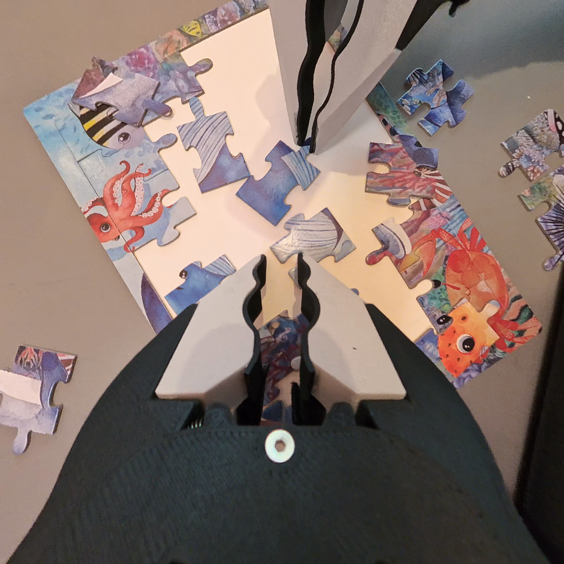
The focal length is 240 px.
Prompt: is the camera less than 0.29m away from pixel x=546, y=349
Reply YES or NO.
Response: YES

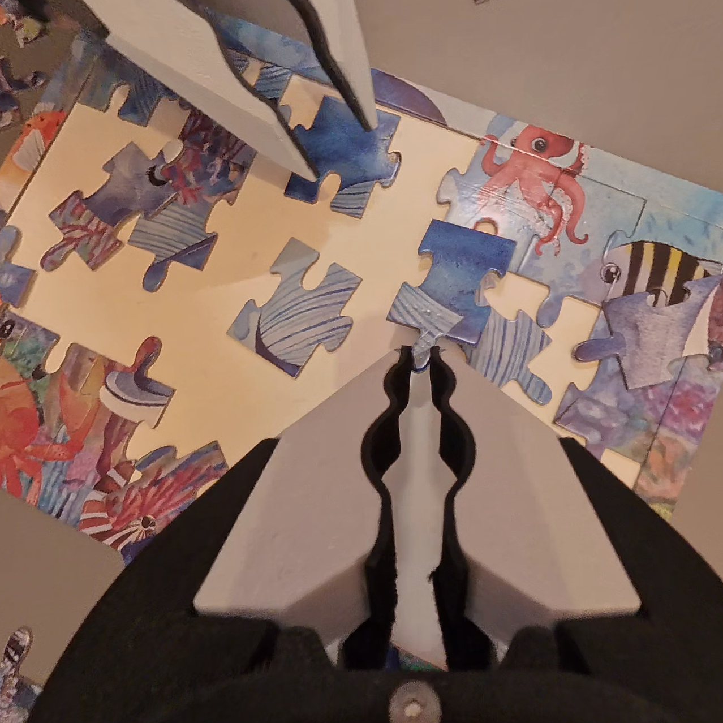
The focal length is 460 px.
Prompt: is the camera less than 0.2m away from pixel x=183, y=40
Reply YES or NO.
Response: YES

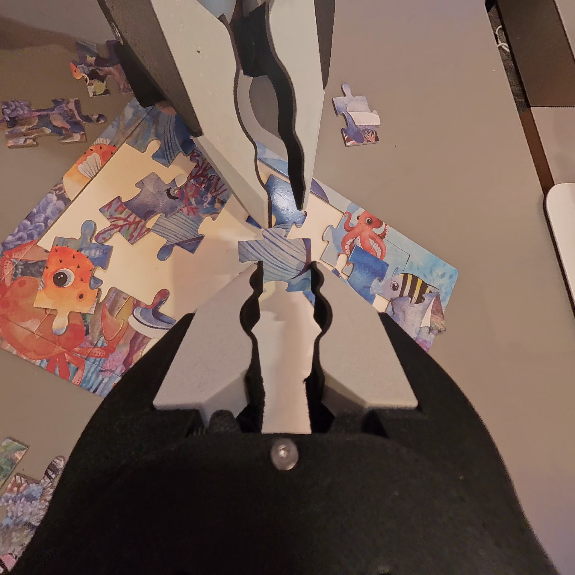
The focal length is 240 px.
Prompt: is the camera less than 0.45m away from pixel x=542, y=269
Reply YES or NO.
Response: YES

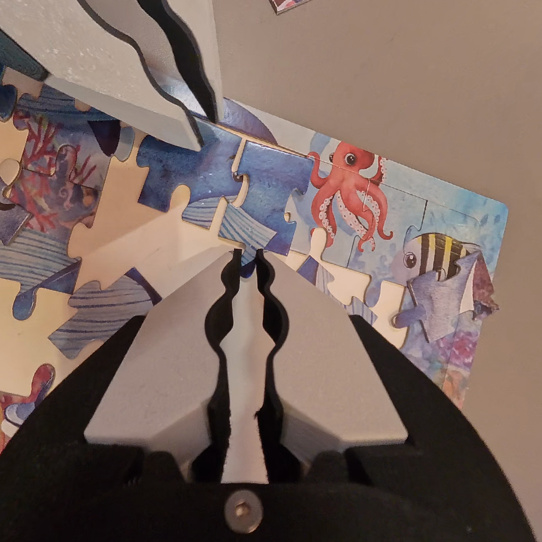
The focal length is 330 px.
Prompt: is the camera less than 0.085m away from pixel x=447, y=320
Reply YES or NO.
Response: NO

